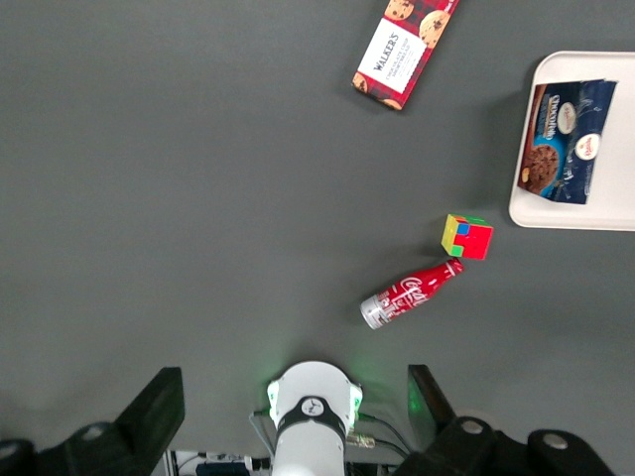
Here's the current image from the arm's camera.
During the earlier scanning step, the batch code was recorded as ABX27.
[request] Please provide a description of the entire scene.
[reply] A red Walkers package, a multicoloured puzzle cube and a red Coca-Cola bottle lie on a plain grey surface. To the right, a pale tray holds a dark blue package with a cookie pictured on it. Along the lower edge, a white robotic device with green lights is visible between black gripper parts.
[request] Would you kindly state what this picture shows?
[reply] The picture shows a robot's view of a grey surface bearing packaged cookies, a bottle, a puzzle cube and a pale tray.
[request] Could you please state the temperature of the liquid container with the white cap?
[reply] Its temperature cannot be determined from a photograph.
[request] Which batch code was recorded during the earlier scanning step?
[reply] The recorded batch code was ABX27.
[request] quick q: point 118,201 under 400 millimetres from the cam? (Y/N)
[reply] N
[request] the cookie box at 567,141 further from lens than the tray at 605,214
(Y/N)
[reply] N
